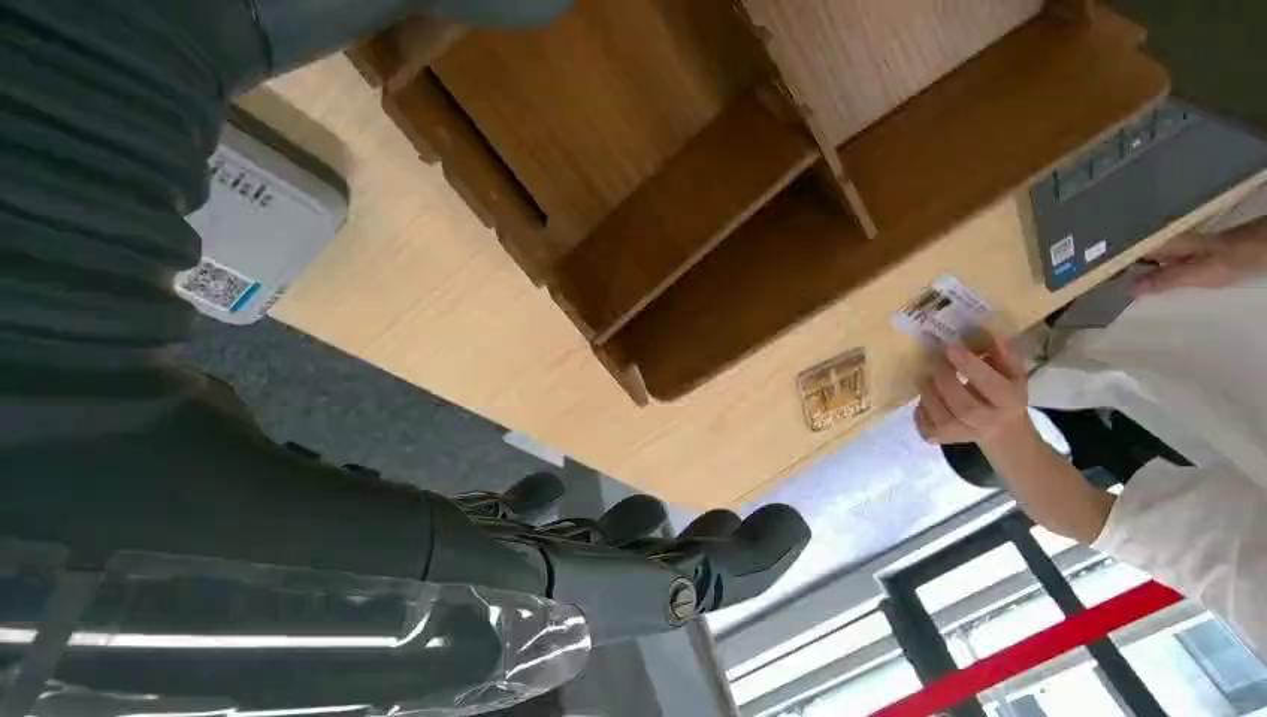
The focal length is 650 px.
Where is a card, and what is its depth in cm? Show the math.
Location: (948, 309)
Endpoints: (915, 338), (971, 291)
Apparent span = sqrt((971 - 915)**2 + (338 - 291)**2) = 73 px
Real span ~ 5.5 cm
Depth = focal length * real span / apparent span = 650 * 5.5 / 73 = 49.0 cm
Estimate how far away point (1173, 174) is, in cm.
44.9
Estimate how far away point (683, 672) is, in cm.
127.3
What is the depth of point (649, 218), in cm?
23.9
